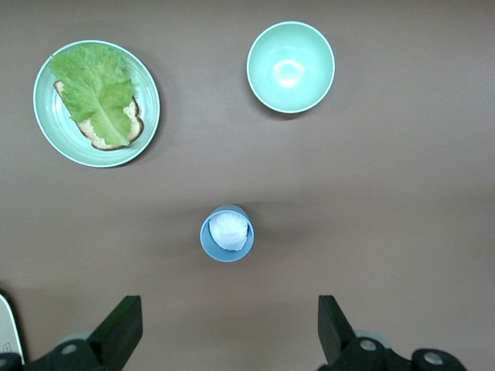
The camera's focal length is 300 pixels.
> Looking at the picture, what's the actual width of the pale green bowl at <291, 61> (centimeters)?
roughly 13.5 centimeters
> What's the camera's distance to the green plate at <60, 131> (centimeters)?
roughly 49.8 centimeters
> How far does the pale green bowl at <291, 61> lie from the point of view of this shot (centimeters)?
roughly 49.5 centimeters
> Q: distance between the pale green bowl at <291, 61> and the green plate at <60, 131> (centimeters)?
roughly 40.2 centimeters
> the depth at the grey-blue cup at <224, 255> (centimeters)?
roughly 46.5 centimeters
